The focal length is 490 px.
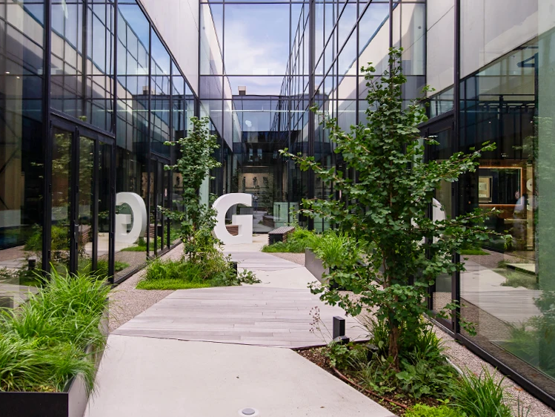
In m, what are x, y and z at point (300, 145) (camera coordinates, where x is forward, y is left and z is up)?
(17.28, -0.80, 2.21)

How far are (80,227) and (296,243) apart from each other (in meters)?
8.38

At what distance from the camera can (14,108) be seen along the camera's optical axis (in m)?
4.80

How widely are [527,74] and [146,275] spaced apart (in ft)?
23.2

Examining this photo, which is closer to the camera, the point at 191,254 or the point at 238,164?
the point at 191,254

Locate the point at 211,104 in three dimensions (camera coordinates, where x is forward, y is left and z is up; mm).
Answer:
(18712, 2541, 3971)

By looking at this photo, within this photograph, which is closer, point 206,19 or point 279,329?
point 279,329

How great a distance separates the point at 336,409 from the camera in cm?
353

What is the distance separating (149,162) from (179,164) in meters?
1.77

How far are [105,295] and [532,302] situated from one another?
388 cm

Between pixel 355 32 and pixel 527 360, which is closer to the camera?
pixel 527 360

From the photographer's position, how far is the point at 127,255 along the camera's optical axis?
9.33 metres

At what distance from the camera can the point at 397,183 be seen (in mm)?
4002

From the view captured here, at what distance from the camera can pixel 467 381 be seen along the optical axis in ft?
11.4

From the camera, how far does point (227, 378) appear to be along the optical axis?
406 centimetres

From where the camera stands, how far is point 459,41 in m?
5.68

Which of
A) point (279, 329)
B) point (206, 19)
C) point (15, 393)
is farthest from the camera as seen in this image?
point (206, 19)

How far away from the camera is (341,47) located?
12000 millimetres

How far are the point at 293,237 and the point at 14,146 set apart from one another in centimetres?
1084

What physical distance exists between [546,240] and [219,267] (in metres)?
6.05

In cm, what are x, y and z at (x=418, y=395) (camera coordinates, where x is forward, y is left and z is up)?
(370, -105, -140)

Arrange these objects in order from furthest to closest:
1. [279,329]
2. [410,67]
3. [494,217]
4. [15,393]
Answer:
[410,67], [279,329], [494,217], [15,393]

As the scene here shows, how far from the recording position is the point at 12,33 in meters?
4.72
